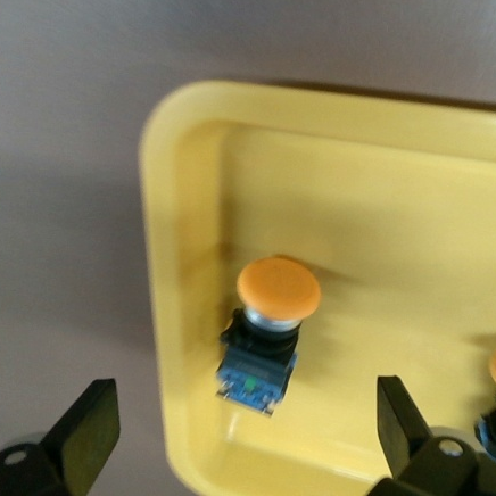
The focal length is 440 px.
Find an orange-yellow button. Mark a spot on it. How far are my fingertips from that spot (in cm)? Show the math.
Where the fingertips would meet: pixel (248, 385), depth ≈ 16.4 cm
Orange-yellow button: pixel (275, 286), depth ≈ 21.1 cm
Ahead = object depth - fingertip depth = 21.1 - 16.4 = 4.7 cm
Right of the fingertips ≈ 1.0 cm
Down from the fingertips ≈ -3.0 cm
Distance = sqrt(ahead^2 + right^2 + down^2) = sqrt(4.7^2 + 1.0^2 + (-3.0)^2) = 5.7 cm
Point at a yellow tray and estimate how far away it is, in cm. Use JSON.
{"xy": [454, 231], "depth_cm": 19.5}
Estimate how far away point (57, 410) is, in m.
0.34
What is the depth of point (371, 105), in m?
0.17
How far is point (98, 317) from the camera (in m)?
0.28
